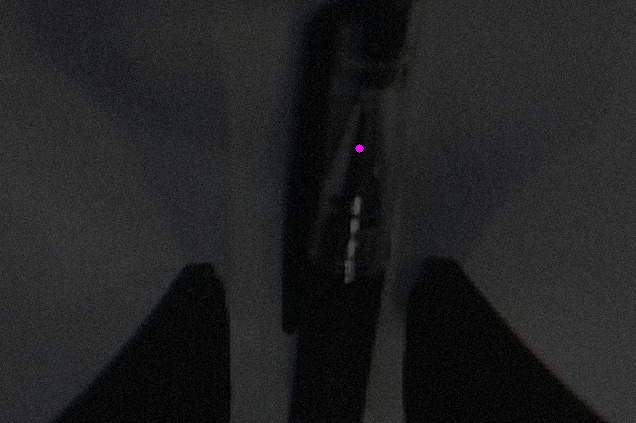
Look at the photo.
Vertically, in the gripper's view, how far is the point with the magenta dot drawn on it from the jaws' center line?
up: 2.1cm

